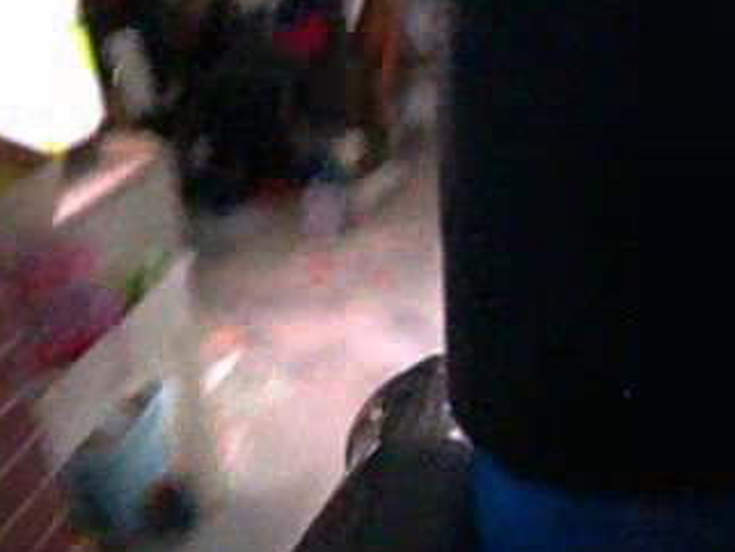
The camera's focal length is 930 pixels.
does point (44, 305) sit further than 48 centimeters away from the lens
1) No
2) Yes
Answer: 2
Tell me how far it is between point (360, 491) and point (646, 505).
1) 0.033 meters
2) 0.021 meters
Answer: 2
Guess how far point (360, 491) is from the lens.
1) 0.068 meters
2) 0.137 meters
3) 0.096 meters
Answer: 1
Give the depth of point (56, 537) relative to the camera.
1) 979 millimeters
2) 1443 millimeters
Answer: 1
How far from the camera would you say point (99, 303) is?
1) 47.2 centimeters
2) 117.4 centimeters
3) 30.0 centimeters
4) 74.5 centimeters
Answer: 2
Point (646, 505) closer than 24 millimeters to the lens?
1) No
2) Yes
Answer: 1
